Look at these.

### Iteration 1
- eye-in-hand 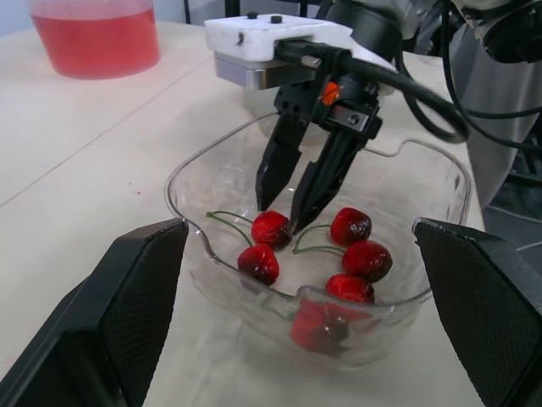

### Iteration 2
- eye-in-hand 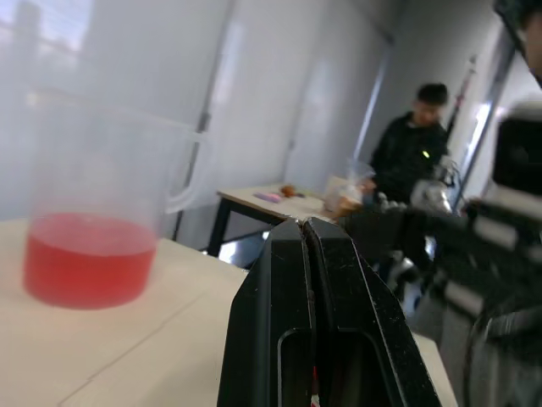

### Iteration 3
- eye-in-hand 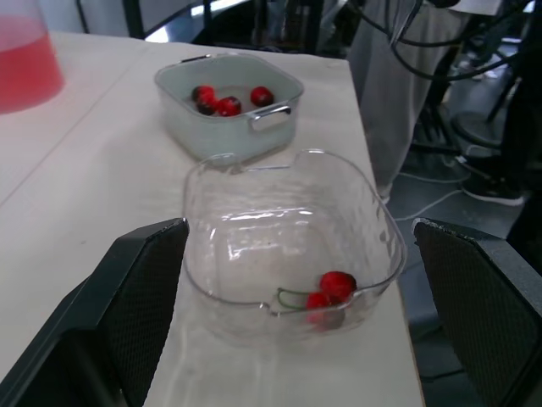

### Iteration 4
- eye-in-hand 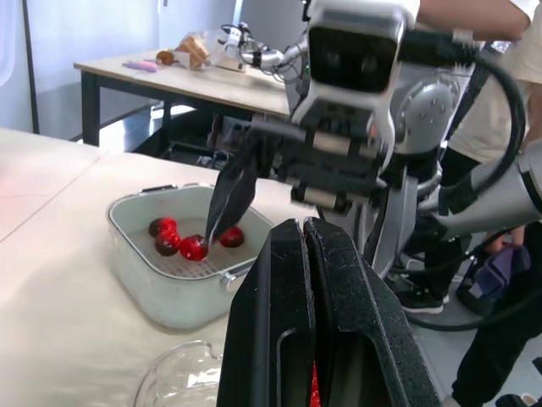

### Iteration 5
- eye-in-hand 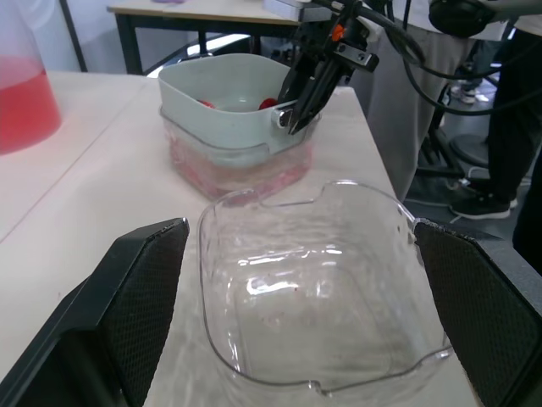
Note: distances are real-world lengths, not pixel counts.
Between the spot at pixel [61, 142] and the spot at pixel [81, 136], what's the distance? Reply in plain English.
In the real scene, the spot at pixel [61, 142] and the spot at pixel [81, 136] are separated by 2.6 centimetres, point to point.

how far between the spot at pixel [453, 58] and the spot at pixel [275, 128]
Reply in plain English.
distance from the spot at pixel [453, 58] to the spot at pixel [275, 128] is roughly 79.5 centimetres

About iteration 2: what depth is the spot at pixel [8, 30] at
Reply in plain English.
Measured from the camera, the spot at pixel [8, 30] is 66.2 centimetres away.

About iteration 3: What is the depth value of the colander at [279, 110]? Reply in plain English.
The colander at [279, 110] appears at a camera distance of 39.0 centimetres.

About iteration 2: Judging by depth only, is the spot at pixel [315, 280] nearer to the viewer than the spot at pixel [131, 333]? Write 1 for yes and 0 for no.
1

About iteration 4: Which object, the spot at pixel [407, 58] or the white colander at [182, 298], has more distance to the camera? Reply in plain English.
Of the spot at pixel [407, 58] and the white colander at [182, 298], the one sitting further away is the white colander at [182, 298].

